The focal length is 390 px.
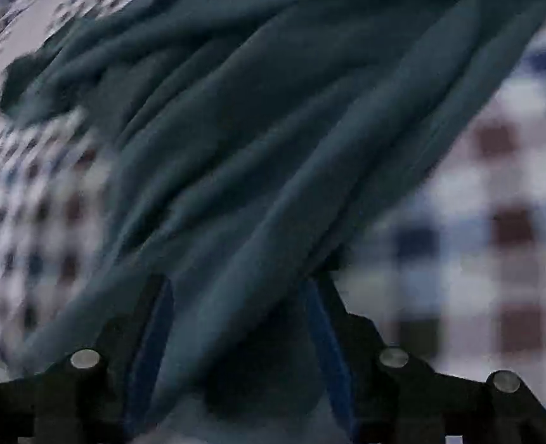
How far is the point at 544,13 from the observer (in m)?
0.188

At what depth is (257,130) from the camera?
0.720 feet

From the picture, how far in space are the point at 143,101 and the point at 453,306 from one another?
23.9cm

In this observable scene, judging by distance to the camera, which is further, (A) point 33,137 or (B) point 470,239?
(A) point 33,137

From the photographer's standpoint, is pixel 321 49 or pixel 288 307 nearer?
pixel 288 307

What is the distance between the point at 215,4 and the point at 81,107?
0.194m

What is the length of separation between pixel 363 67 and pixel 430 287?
0.142m

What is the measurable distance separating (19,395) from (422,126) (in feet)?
0.687

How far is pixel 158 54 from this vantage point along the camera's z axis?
0.295 m

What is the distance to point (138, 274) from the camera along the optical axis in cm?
18.3

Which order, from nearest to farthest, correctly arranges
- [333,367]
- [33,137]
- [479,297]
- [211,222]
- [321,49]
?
[333,367] → [479,297] → [211,222] → [321,49] → [33,137]

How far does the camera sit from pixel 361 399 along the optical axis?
0.073 metres

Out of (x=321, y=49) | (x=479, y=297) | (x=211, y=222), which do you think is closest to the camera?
(x=479, y=297)

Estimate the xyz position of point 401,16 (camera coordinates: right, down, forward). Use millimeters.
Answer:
(93, -139, 235)

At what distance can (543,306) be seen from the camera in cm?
14.6

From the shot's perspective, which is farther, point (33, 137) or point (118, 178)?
point (33, 137)

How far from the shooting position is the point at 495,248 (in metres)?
0.166

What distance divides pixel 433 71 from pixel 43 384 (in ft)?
0.773

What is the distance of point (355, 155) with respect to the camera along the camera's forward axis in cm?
18.6

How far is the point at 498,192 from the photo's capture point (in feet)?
0.566

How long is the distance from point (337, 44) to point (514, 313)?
0.193 meters

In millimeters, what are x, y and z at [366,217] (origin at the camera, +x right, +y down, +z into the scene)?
(47, -2, 194)

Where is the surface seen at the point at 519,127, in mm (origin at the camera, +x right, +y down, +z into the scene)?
(134, -47, 177)
